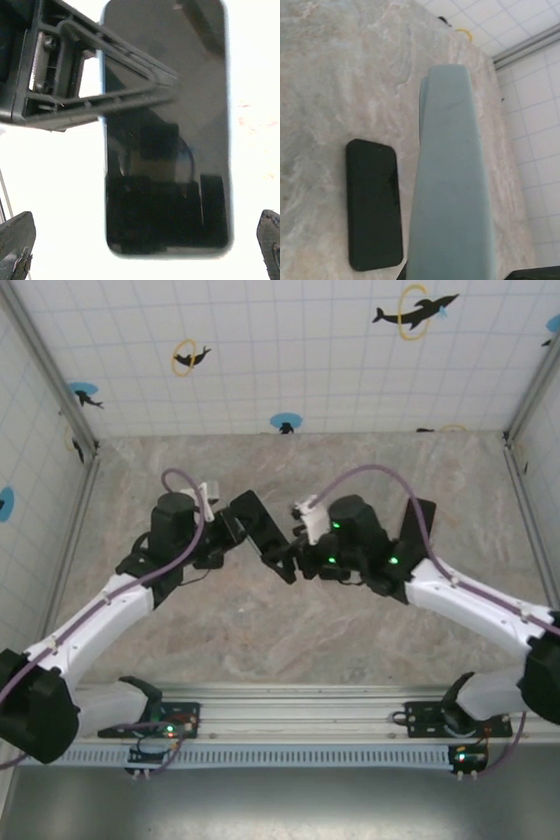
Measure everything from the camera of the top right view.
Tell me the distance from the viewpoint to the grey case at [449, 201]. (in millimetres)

56

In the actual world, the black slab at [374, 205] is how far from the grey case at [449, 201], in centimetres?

31.1

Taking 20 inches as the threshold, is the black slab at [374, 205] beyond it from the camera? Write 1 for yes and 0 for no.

0

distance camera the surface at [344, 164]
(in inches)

14.0

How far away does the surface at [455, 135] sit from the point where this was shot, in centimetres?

6.7

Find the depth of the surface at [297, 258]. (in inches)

11.1

